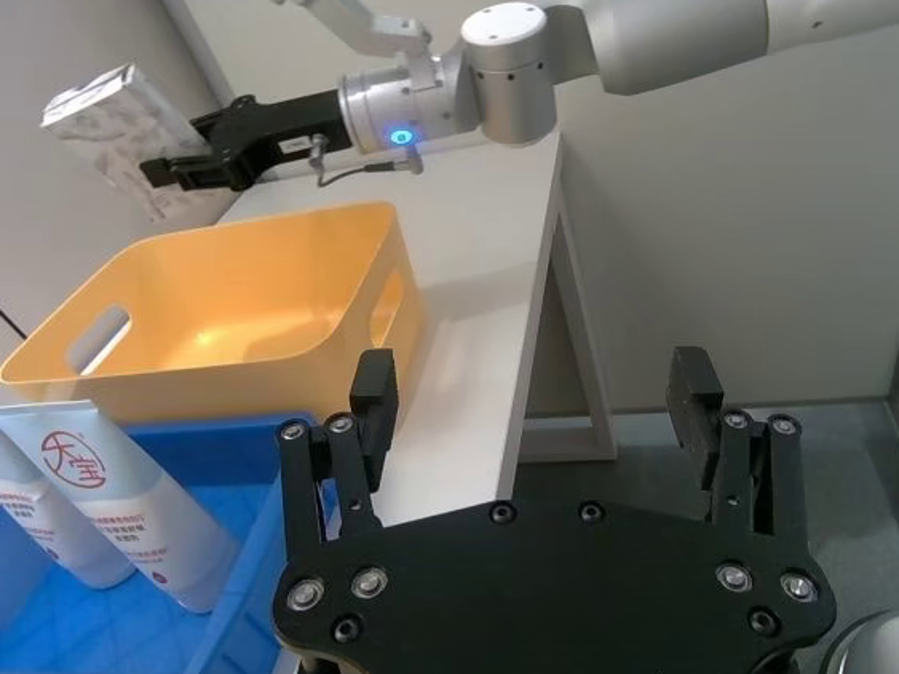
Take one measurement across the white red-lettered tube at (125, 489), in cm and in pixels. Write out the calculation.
True size ≈ 5.4 cm
Opposite edges: (93, 522), (155, 460)
Size in pixels = √((155 − 93)² + (522 − 460)²) = 88 px
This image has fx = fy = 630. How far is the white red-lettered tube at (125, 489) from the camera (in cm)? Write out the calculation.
Distance from the camera = focal length × true size ÷ size in pixels = 630 × 5.4 ÷ 88 = 38.7 cm
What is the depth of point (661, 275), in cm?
101.4
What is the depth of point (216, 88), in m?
0.91
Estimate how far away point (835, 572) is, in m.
1.04
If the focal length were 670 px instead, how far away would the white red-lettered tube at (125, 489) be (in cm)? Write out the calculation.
Distance from the camera = focal length × true size ÷ size in pixels = 670 × 5.4 ÷ 88 = 41.1 cm
